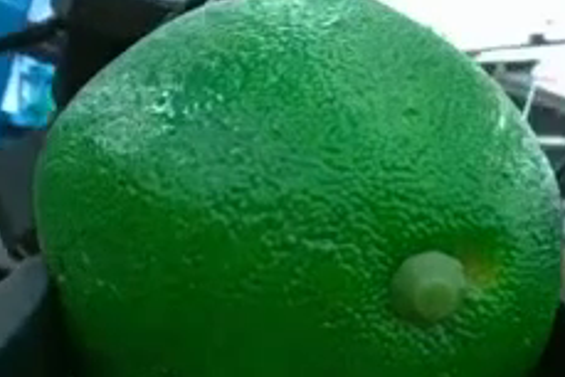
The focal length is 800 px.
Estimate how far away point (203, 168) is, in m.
0.082
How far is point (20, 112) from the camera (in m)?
1.309
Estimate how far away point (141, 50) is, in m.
0.094
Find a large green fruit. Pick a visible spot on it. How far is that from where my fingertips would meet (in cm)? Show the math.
Where the fingertips would meet: pixel (285, 308), depth ≈ 11.0 cm
Large green fruit: pixel (299, 247), depth ≈ 7.9 cm
Forward = object depth - fingertip depth = 7.9 - 11.0 = -3.1 cm
Right of the fingertips ≈ -0.1 cm
Down from the fingertips ≈ -1.1 cm
Straight-line distance = √(forward² + right² + down²) = √((-3.1)² + (-0.1)² + (-1.1)²) = 3.3 cm
